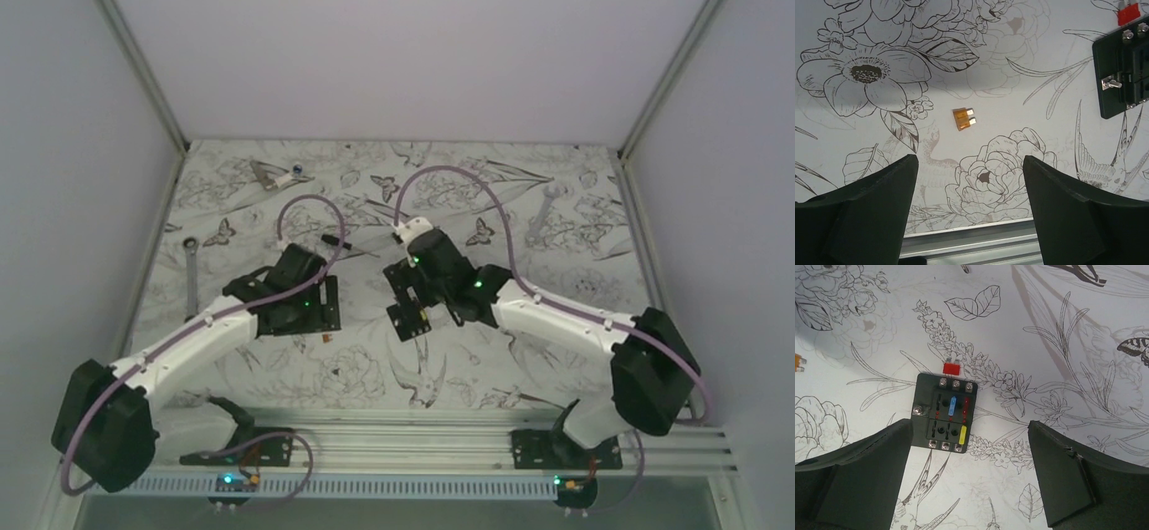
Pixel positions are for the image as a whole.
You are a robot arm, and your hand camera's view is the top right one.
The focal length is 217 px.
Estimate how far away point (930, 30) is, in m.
0.170
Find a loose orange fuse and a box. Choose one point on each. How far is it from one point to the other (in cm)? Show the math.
Loose orange fuse: at (964, 118), depth ≈ 20.4 cm
Box: at (1124, 71), depth ≈ 20.9 cm
Gap across the image ≈ 16.2 cm
Depth gap = 20.9 - 20.4 = 0.5 cm
Total distance = sqrt(gap across the image^2 + depth gap^2) = sqrt(16.2^2 + 0.5^2) = 16.2 cm
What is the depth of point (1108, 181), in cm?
28.5
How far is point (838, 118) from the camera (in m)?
0.185
